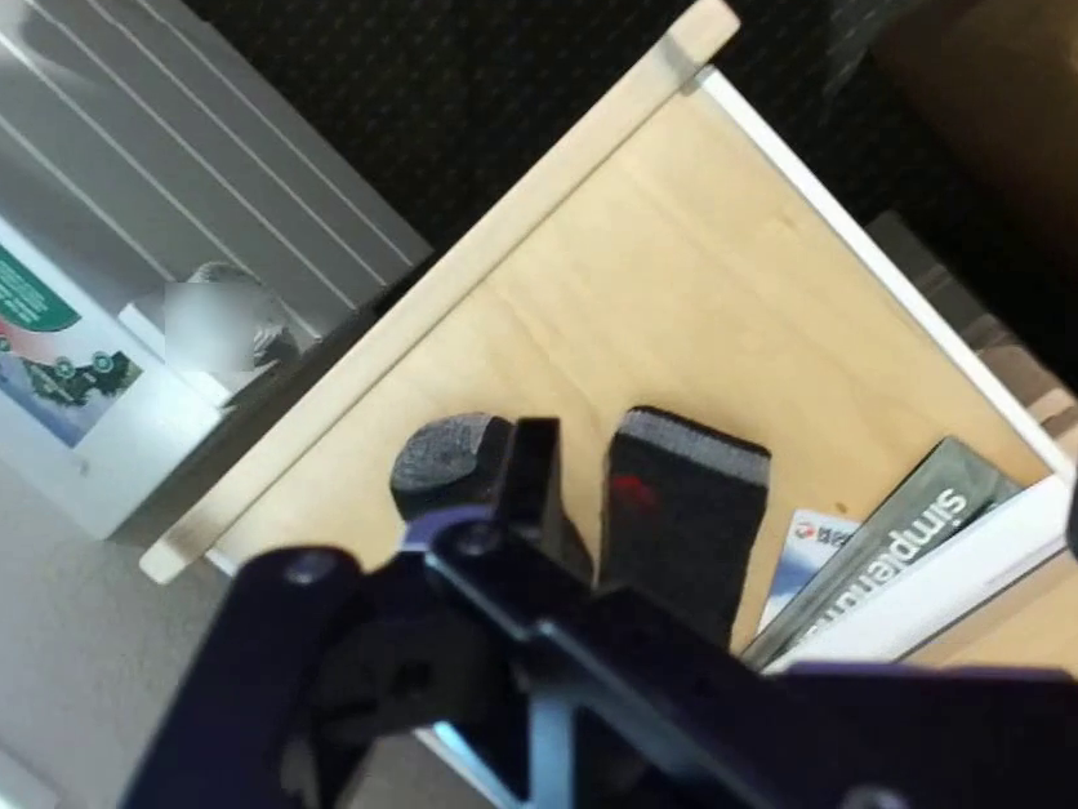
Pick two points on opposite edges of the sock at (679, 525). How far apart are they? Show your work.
Physical span ~ 6.8 cm
Edges: (603, 505), (752, 544)
Apparent span = sqrt((752 - 603)**2 + (544 - 505)**2) = 154 px
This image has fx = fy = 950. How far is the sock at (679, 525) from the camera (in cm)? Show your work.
Distance = focal length * physical span / apparent span = 950 * 6.8 / 154 = 41.9 cm
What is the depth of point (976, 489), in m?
0.436
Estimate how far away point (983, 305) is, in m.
0.635
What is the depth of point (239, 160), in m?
0.788
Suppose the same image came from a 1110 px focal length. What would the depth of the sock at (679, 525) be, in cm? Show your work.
Distance = focal length * physical span / apparent span = 1110 * 6.8 / 154 = 49.0 cm
